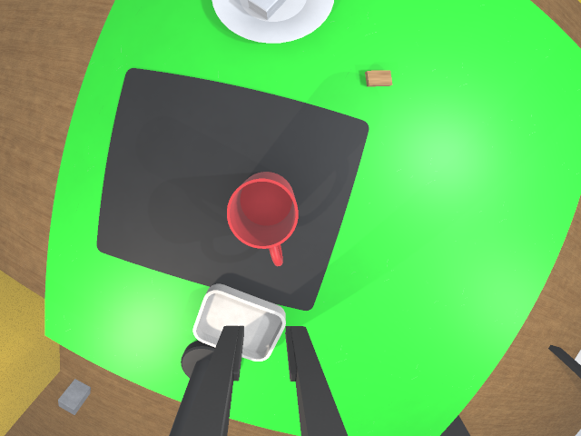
Query: From where this photo was taken, how far away is the tray at column 238, row 313?
(1) 81.6 cm
(2) 45.8 cm
Result: 2
Query: depth from camera for the block at column 379, row 78
(1) 14.0 cm
(2) 38.2 cm
(3) 23.1 cm
Result: 2
Query: distance from camera to the point at column 192, row 47?
(1) 19.4 cm
(2) 37.4 cm
Result: 2
